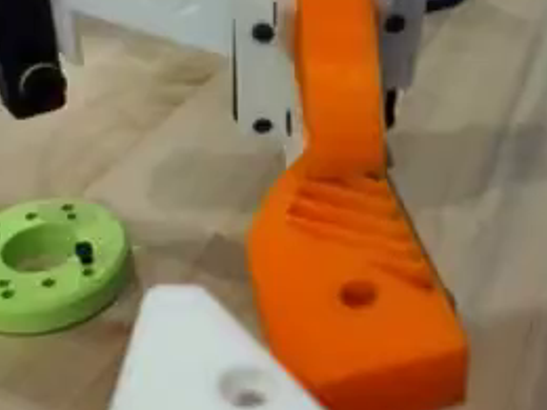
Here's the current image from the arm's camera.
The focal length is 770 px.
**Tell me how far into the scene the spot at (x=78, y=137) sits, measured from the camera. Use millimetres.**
Depth: 530 mm.

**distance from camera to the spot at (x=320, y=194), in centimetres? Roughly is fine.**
Close to 19 cm.

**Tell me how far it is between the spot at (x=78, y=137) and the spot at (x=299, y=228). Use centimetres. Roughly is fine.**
Estimated: 38 cm.

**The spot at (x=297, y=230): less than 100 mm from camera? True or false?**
false

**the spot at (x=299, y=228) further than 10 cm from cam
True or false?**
true

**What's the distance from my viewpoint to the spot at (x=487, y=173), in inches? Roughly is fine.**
Close to 19 in.

